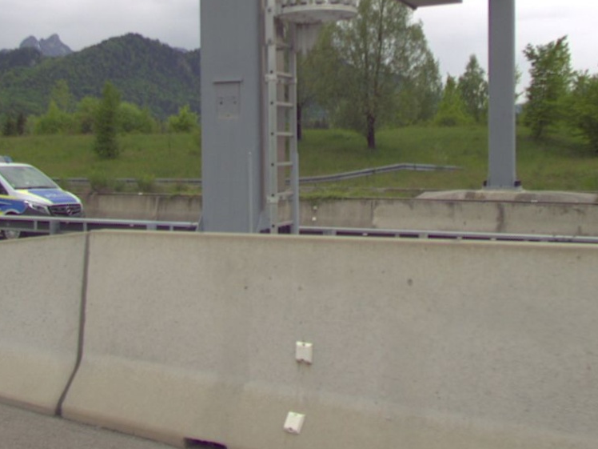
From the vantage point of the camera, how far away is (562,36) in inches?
1969

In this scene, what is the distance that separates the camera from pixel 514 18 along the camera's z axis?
68.9 feet

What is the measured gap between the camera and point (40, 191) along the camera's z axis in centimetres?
1842

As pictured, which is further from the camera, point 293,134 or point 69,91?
point 69,91

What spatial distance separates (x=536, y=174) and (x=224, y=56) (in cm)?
3402

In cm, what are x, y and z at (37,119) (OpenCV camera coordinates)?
(-2473, -962, 7374)

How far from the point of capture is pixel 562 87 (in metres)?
50.6

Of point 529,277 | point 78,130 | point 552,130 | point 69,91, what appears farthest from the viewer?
point 69,91

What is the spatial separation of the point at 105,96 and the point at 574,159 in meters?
31.2

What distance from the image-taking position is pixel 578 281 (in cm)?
1259

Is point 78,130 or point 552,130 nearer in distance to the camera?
point 552,130

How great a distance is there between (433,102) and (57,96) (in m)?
36.7

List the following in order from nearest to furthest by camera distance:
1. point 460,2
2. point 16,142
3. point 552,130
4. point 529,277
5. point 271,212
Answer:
point 271,212 → point 529,277 → point 460,2 → point 552,130 → point 16,142

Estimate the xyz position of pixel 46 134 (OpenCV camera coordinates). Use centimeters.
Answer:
(-2347, -809, 7283)

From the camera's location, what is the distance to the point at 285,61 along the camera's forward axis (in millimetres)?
7618

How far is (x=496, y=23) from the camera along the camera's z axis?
2097 cm

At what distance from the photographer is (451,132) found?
2179 inches

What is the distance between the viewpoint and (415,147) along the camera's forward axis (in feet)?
169

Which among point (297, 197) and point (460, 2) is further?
point (460, 2)

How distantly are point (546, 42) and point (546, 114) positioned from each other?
4.42 m

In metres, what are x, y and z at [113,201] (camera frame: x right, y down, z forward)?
(-5.99, -0.73, 25.51)

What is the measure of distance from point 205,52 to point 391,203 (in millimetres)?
14689

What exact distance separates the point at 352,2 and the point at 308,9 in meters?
0.40
